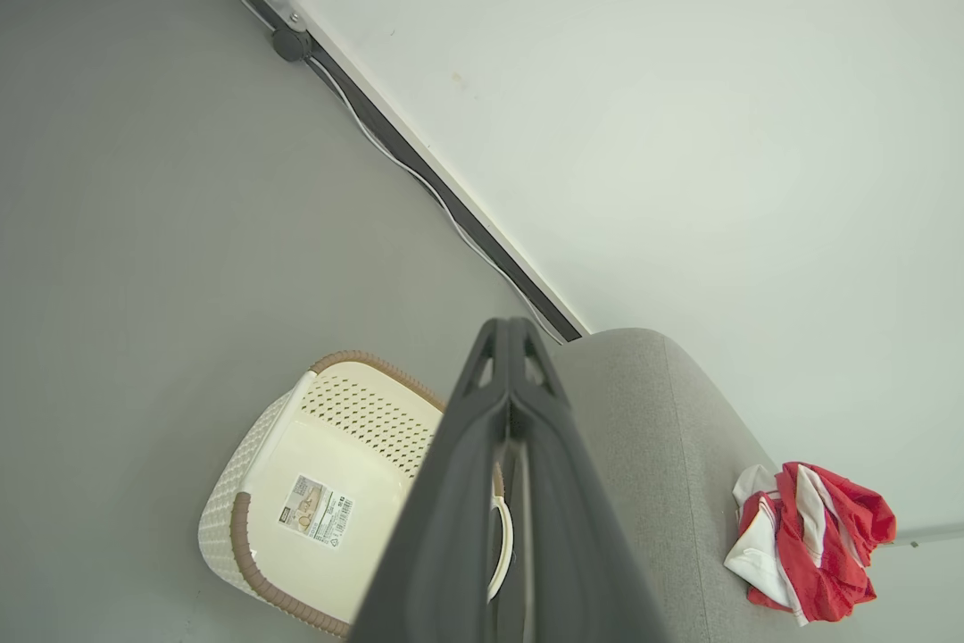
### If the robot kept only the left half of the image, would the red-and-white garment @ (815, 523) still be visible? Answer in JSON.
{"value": "no"}

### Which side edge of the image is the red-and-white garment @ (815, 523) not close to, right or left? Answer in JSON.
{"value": "left"}

